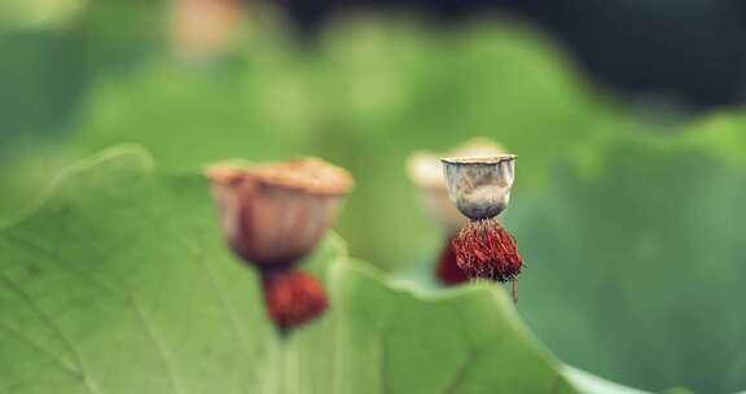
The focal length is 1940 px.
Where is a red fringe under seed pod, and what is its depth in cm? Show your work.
Location: (487, 250)
Endpoints: (459, 232), (519, 272)
Size in the image = √((519 - 459)² + (272 - 232)²) = 72 px
Real size ≈ 4.4 cm
Distance = focal length × real size / size in the image = 1940 × 4.4 / 72 = 118.6 cm
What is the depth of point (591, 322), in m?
1.720
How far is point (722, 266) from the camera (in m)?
1.746
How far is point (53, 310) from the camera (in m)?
1.422
